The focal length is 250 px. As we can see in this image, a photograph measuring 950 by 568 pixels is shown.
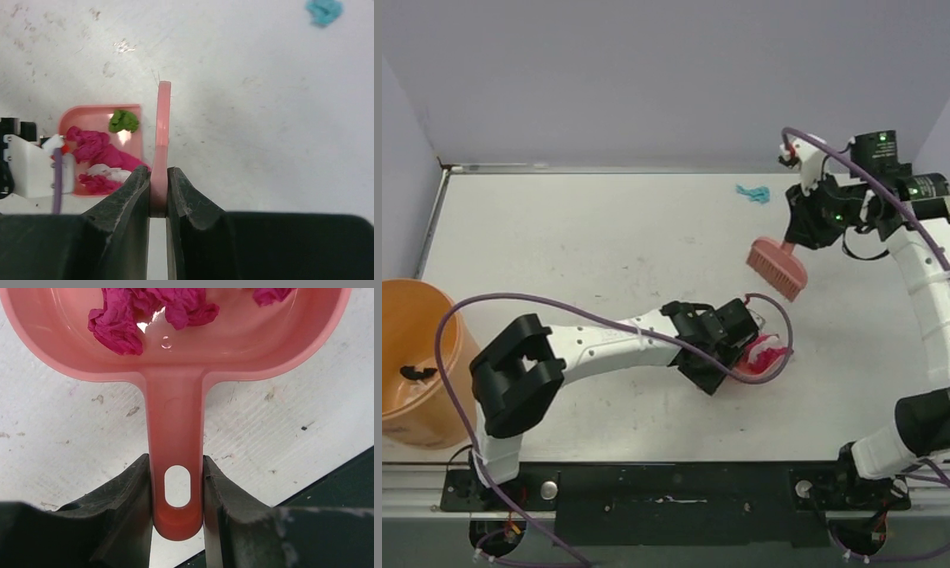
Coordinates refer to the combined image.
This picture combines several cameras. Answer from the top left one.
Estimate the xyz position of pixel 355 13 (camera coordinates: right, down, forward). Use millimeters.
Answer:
(273, -206, 436)

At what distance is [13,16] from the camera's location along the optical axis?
1.258 ft

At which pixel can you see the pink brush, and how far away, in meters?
[162,128], 0.187 meters

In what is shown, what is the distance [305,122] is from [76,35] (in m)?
0.41

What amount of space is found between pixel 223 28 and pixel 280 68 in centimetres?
11.4

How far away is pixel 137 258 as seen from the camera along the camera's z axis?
0.241 ft

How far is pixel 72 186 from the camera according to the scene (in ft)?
0.82

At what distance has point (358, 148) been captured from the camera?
0.46 meters

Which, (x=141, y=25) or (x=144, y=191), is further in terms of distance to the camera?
(x=141, y=25)

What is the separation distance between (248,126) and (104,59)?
262 mm

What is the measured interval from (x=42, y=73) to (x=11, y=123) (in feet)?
0.60

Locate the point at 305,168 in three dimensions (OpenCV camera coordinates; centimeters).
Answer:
(19.9, 4.8, 44.9)

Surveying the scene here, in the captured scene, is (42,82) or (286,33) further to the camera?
(286,33)

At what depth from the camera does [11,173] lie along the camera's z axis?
0.24 m

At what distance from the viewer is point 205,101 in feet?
1.39

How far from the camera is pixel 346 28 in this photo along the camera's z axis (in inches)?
17.19

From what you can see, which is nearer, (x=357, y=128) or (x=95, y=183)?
(x=95, y=183)

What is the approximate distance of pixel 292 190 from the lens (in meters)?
0.45
